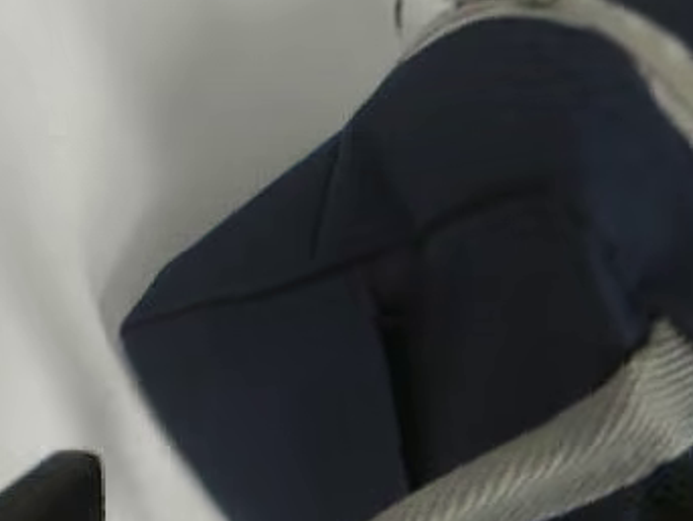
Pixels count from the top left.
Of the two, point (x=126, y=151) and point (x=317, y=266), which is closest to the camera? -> Point (x=317, y=266)
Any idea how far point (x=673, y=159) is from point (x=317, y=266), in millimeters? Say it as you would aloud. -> Ninety-five millimetres
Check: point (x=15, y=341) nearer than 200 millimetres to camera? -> Nope
